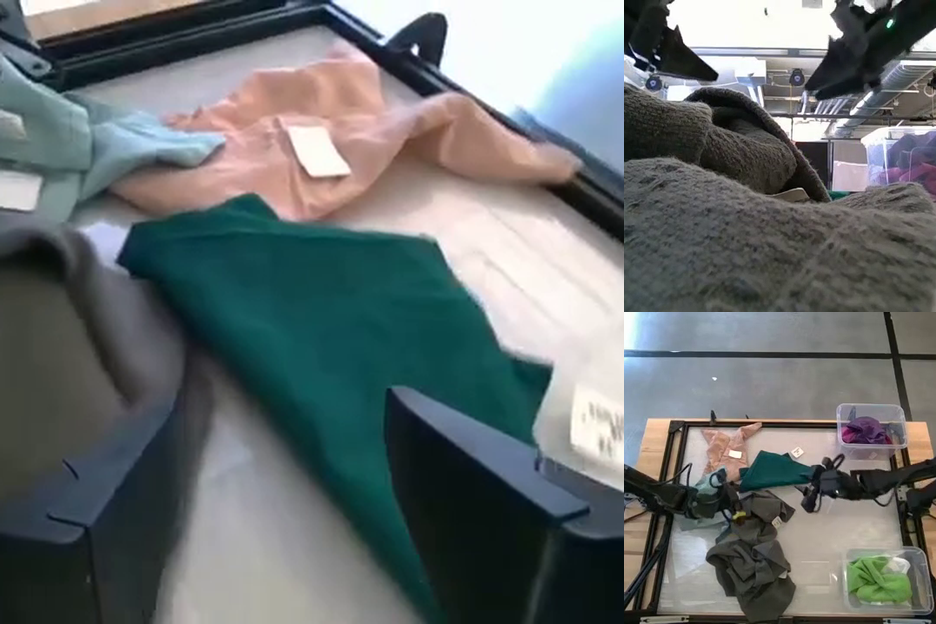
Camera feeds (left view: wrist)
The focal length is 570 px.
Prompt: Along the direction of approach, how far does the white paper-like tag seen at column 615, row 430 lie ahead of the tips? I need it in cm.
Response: 15.4 centimeters

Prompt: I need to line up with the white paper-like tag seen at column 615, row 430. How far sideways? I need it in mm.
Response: 186 millimeters to the right

